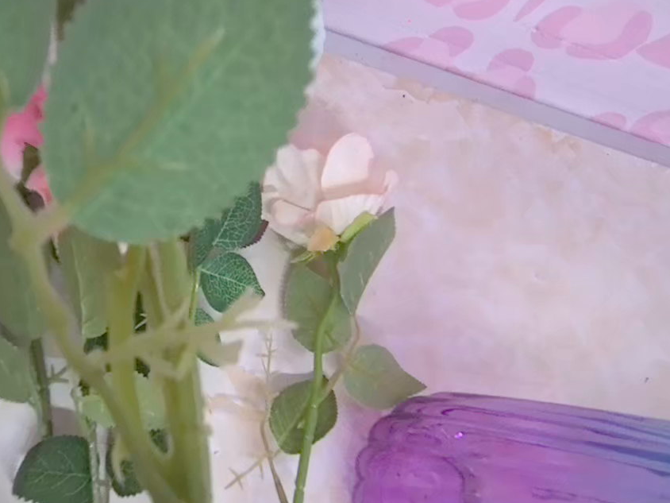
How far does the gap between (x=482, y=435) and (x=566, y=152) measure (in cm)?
28.2

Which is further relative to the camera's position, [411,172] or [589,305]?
[589,305]

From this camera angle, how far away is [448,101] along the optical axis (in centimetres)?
43.0

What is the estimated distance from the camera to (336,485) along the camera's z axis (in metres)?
0.300

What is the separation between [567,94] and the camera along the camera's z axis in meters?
0.495

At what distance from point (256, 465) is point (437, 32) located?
31.9 centimetres

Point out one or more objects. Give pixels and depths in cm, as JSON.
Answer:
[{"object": "green leafy stem", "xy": [182, 488], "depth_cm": 7.6}]

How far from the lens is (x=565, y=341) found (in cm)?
41.0

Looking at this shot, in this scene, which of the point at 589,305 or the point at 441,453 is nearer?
the point at 441,453

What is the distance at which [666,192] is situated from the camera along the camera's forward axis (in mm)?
508

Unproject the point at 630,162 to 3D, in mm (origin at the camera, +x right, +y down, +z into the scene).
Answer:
(222, -65, 499)

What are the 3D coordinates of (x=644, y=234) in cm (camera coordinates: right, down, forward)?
(22.3, -1.2, 48.0)

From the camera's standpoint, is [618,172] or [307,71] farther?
[618,172]

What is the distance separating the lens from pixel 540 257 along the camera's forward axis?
16.65 inches

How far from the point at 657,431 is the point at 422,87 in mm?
273

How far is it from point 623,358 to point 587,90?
0.656ft

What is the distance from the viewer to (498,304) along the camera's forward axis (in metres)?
0.392

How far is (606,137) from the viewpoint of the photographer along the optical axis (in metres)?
0.511
